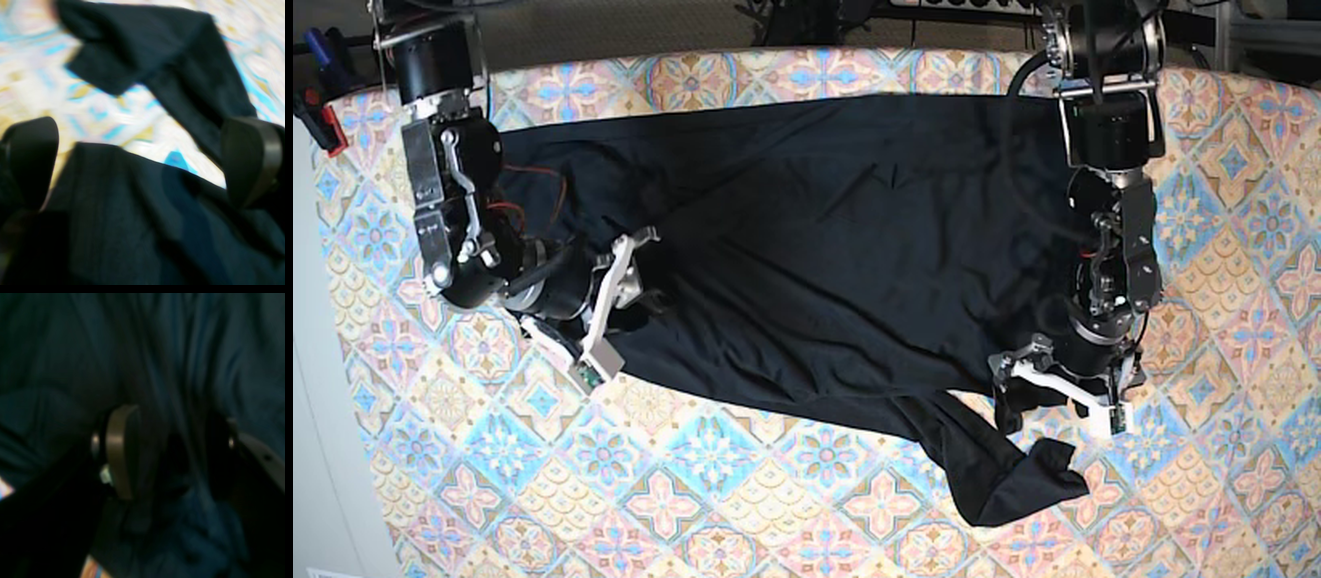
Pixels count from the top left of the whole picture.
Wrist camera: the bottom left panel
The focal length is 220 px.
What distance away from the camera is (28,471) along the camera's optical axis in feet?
0.78

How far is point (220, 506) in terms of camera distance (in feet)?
0.58

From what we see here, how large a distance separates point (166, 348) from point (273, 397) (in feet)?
0.33

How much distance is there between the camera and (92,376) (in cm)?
21.3

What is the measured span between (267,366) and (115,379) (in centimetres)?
13.2

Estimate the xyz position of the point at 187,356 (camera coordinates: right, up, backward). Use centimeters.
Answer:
(3.9, 6.8, -18.3)

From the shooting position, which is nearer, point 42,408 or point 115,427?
point 115,427

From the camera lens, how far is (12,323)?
24.1cm

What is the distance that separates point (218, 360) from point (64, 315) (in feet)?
0.51

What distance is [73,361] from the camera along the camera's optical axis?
0.22 m

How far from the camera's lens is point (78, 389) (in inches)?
8.59

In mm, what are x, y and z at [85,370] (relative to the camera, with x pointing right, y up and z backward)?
(-53, 63, -215)

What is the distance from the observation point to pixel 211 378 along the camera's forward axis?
17.8 centimetres

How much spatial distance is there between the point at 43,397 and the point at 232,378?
0.599ft

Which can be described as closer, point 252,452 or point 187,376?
point 252,452

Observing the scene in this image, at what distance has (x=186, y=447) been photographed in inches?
7.39
